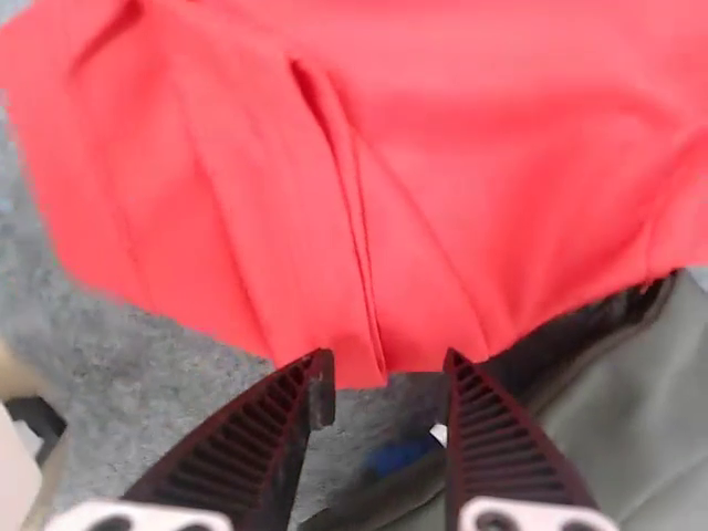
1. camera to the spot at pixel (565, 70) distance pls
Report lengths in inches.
~6.1 in.
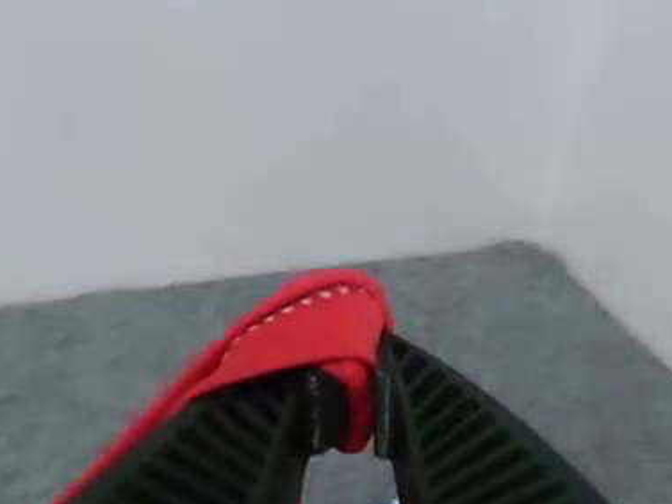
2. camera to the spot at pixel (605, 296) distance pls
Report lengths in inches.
~27.9 in.
